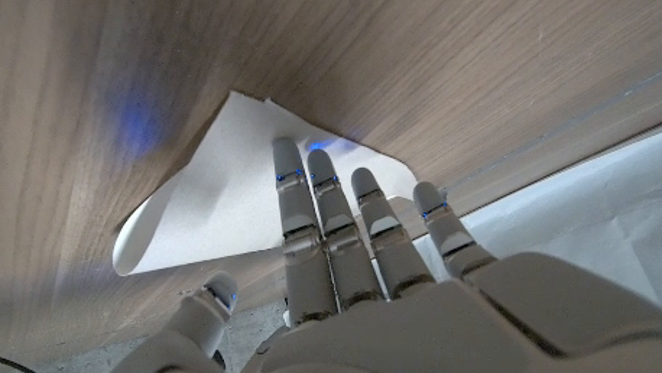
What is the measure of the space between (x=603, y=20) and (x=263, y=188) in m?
0.205

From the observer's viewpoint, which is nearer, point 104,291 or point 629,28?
point 629,28

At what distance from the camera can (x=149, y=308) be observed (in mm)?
473

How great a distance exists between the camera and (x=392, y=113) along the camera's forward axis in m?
0.193

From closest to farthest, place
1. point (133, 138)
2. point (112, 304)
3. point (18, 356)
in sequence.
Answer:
point (133, 138) < point (112, 304) < point (18, 356)

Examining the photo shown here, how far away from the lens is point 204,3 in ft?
0.321

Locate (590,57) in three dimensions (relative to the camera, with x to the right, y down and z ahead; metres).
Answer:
(0.156, -0.070, 0.216)

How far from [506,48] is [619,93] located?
19.6 centimetres

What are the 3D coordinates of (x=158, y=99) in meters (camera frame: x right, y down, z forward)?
(-0.066, -0.030, 0.122)

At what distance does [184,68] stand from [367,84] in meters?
0.083

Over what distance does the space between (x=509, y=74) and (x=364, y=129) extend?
8.6 cm

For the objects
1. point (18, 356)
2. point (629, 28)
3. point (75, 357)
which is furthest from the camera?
point (75, 357)

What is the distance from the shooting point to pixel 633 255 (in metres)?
0.458

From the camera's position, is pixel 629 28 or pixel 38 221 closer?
pixel 38 221

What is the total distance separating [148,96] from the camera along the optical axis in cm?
11.9

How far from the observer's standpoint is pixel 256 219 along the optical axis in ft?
0.899

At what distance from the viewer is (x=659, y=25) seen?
209 millimetres

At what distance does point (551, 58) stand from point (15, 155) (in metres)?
0.265

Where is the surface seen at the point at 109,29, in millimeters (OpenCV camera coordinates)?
(-65, -42, 93)

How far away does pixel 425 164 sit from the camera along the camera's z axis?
0.953 feet

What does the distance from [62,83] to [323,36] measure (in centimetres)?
8.9

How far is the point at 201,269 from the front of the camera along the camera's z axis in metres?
0.366

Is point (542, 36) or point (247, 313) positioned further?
point (247, 313)
